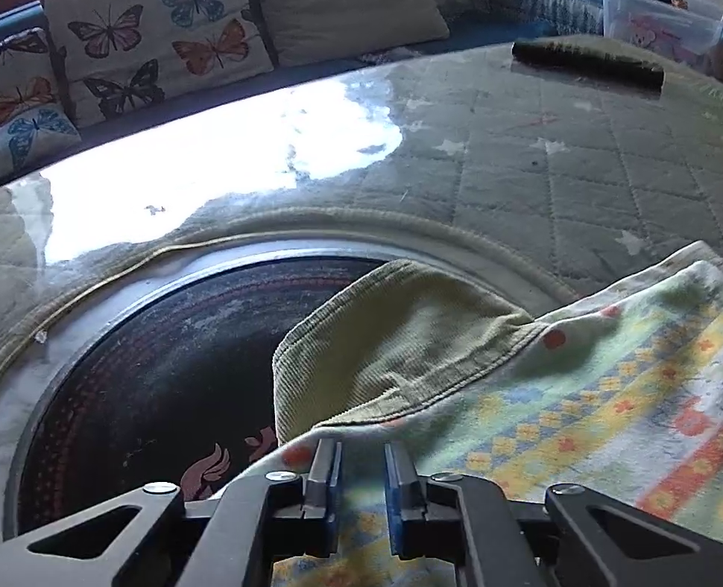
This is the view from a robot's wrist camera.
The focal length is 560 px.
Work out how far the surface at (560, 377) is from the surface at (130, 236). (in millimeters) Roughly 250 millimeters in a straight line.
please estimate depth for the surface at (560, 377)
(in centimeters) Somewhere near 19.7 centimeters.
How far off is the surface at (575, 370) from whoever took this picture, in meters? It's 0.199 meters away.
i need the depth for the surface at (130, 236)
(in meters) 0.311 meters from the camera.
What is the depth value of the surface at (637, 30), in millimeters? 1331 millimeters from the camera.
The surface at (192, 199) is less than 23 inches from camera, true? Yep.
